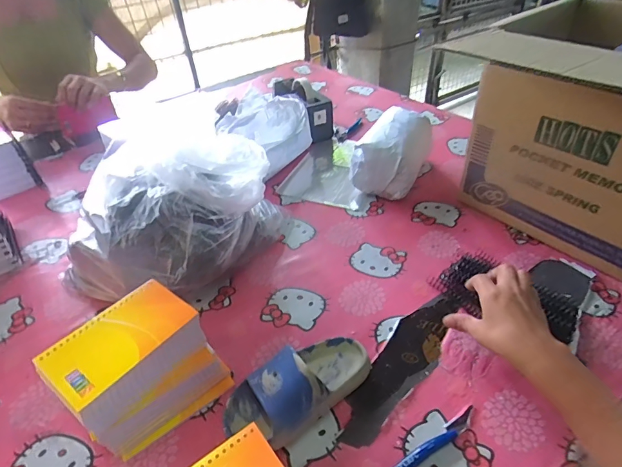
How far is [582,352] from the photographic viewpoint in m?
0.485

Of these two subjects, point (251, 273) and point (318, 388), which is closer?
point (318, 388)

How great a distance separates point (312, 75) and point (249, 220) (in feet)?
2.849

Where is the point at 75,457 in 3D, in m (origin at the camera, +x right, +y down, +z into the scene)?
(-0.246, 0.234, 0.431)

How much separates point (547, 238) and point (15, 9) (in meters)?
1.355

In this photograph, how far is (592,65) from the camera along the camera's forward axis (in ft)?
1.542

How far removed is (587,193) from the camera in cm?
54.6

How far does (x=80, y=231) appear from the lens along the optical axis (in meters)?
0.557

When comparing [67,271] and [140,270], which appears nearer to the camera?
[140,270]

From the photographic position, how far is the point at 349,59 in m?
2.274

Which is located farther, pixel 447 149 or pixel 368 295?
pixel 447 149

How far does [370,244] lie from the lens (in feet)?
2.171

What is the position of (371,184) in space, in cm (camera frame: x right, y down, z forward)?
(11.3, -9.2, 74.6)

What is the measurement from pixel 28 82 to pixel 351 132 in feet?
3.001

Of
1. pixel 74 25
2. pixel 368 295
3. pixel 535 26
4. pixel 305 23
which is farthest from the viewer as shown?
pixel 305 23

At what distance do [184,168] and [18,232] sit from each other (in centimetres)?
45.7

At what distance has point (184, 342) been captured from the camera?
42.1 centimetres

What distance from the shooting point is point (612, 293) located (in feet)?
1.811

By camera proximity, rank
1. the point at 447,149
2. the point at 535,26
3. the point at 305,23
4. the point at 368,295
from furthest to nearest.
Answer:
the point at 305,23
the point at 447,149
the point at 535,26
the point at 368,295

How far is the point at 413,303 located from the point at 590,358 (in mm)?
219

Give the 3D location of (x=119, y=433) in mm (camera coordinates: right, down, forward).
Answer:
(-179, 187, 384)

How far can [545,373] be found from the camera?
1.291 ft

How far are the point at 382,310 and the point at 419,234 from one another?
180 millimetres
